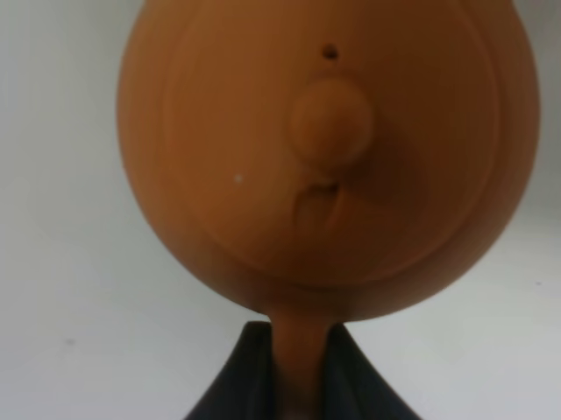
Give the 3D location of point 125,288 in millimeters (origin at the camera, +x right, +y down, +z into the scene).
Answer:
(-76, 41, 264)

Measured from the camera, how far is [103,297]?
266 millimetres

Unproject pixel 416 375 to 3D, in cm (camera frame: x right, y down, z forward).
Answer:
(6.4, 8.0, 25.2)

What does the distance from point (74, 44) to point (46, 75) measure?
19mm

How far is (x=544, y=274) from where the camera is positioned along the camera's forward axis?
0.585 feet

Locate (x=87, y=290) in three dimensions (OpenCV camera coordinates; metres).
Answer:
(-0.095, 0.041, 0.265)

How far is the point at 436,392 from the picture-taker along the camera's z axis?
9.79 inches

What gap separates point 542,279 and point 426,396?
0.102 m

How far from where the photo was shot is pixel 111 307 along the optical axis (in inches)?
10.56

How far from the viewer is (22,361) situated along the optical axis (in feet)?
0.911

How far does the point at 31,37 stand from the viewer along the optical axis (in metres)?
0.232

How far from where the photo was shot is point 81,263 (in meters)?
0.260

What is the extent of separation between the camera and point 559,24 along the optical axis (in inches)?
5.45

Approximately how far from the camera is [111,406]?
11.39 inches
